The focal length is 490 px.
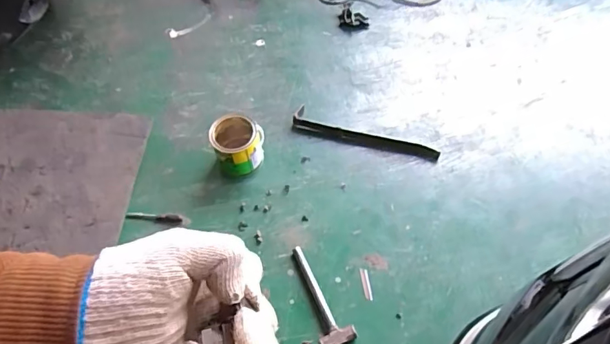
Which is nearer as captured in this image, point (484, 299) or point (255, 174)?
point (484, 299)

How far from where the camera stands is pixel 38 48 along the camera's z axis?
2042 millimetres

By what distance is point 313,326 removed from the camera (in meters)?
1.40

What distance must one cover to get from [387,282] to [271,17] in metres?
1.21

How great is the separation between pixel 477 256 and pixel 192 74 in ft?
4.01

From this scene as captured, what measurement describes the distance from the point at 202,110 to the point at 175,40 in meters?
0.37

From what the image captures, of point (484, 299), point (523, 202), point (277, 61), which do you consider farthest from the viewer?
point (277, 61)

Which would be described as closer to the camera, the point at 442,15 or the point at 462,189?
the point at 462,189

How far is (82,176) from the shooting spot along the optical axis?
5.492 ft

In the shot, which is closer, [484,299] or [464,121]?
[484,299]

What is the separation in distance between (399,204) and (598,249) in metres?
0.90

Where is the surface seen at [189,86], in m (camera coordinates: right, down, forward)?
(-0.449, -0.329, 1.878)

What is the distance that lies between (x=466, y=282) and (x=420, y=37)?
3.347ft

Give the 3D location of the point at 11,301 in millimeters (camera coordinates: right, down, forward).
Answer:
(-169, 74, 280)

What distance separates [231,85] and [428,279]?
3.288 feet

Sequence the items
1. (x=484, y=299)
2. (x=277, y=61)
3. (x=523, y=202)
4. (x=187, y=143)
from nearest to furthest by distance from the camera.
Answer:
(x=484, y=299) → (x=523, y=202) → (x=187, y=143) → (x=277, y=61)

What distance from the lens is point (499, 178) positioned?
163.5 cm

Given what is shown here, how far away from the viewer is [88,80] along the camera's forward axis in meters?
1.90

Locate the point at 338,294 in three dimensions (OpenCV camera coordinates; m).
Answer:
(0.099, 0.365, 1.445)

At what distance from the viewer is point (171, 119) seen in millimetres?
1817

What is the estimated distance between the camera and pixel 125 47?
6.800 feet

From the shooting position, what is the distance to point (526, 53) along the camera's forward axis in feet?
6.33

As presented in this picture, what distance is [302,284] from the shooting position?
1475 mm
